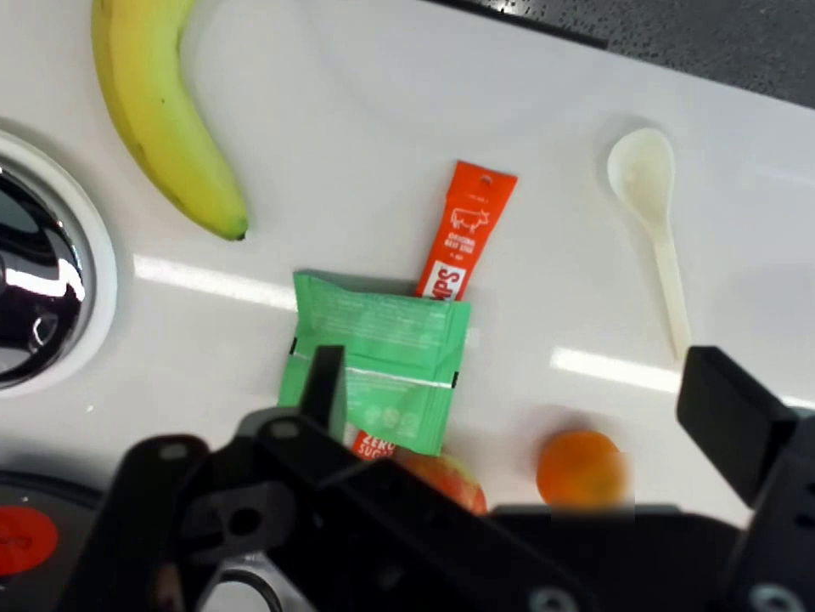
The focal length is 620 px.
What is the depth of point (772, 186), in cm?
35.5
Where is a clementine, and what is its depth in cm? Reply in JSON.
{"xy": [578, 466], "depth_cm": 36.2}
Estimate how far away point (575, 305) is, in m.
0.370
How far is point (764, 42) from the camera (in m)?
1.151
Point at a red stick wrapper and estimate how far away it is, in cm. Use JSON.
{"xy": [469, 224], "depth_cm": 34.2}
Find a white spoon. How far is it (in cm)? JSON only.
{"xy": [652, 204], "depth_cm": 34.7}
